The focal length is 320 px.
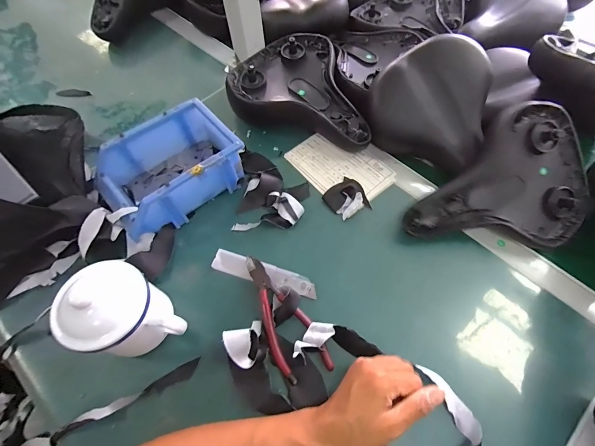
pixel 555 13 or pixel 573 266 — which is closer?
pixel 573 266

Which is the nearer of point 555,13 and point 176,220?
point 176,220

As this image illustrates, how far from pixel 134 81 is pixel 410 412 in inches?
27.33

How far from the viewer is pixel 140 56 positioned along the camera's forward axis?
0.66 metres

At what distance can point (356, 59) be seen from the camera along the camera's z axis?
55.9cm

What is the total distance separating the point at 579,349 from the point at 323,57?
54.3 cm

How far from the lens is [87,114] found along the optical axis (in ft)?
1.84

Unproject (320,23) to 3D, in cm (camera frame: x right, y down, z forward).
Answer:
(4.5, -37.4, 59.9)

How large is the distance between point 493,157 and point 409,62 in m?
0.18

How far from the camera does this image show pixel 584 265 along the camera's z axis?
39.9 cm

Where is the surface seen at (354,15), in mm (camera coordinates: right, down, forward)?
(119, -424, 647)

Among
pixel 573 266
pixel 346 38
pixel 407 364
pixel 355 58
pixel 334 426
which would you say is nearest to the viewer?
pixel 334 426

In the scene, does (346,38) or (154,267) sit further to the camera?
(346,38)

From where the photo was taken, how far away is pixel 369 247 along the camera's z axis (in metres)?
0.43

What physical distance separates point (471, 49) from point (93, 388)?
2.350 feet

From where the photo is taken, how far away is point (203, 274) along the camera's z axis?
0.41 meters

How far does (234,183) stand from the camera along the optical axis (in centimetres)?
45.6

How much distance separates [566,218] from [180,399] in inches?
20.81

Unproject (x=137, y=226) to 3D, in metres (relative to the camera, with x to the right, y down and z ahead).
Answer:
(-0.196, 0.005, 0.408)

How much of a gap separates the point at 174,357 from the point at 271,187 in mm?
245

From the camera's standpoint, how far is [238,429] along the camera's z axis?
298 mm

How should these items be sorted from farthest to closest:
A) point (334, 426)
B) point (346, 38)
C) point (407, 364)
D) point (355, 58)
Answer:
1. point (346, 38)
2. point (355, 58)
3. point (407, 364)
4. point (334, 426)

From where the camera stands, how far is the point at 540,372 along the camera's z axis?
0.35m
